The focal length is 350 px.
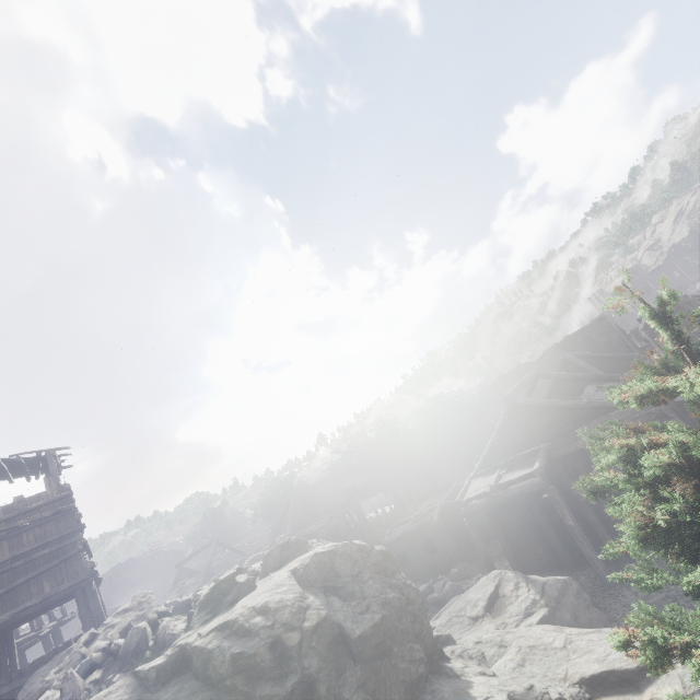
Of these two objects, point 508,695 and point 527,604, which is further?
point 527,604

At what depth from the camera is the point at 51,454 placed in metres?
15.3

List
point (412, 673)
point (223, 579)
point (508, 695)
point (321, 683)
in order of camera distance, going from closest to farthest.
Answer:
point (321, 683)
point (508, 695)
point (412, 673)
point (223, 579)

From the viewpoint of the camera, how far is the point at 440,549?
76.4 ft

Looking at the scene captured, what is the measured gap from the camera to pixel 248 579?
9.25 m

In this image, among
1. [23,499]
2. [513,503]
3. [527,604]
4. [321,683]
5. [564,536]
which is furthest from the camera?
[513,503]

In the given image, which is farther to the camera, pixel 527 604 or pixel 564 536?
pixel 564 536

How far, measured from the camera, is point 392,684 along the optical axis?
7375 millimetres

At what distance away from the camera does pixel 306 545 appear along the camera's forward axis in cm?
1048

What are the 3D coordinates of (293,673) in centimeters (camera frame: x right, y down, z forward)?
(-102, 583, 631)

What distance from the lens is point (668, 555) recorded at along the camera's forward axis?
407 cm

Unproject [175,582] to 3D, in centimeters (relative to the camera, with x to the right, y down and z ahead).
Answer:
(-1688, 2250, 3388)

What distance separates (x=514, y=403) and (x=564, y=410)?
2.12 metres

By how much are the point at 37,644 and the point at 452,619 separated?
205 ft

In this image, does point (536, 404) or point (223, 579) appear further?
point (536, 404)

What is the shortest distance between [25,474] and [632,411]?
2692cm

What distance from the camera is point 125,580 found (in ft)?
189

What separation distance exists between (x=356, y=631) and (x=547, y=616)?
8767 mm

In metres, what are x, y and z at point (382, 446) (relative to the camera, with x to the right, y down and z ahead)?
(4.00, 11.99, 43.34)

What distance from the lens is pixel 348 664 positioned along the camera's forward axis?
22.8 ft

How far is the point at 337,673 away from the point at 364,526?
169 feet

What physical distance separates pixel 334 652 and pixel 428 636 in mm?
3524

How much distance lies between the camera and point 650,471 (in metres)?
3.08
